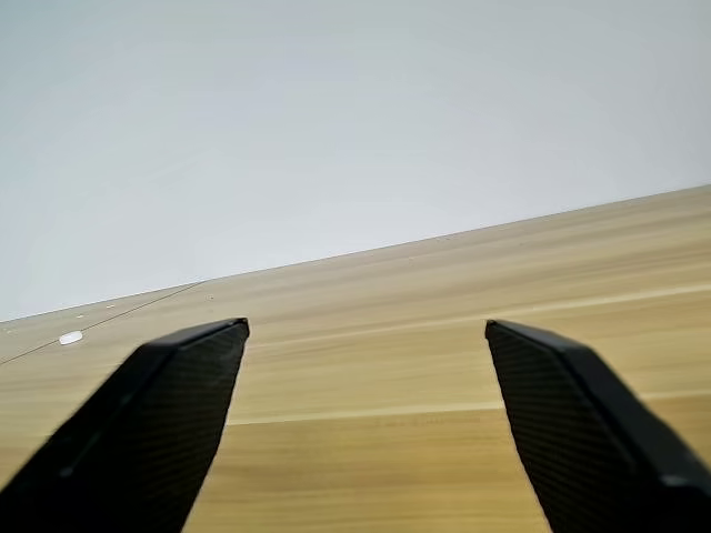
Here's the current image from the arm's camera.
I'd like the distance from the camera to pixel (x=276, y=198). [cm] Estimated at 58.9 centimetres.
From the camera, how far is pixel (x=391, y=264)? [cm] The depth is 49.3 centimetres.
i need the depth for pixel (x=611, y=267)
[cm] Roughly 32.9 centimetres from the viewpoint.
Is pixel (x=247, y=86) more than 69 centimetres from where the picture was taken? Nope.
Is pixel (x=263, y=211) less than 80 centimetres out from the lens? Yep.
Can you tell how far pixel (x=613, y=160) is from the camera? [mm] I'd estimate 513 millimetres.
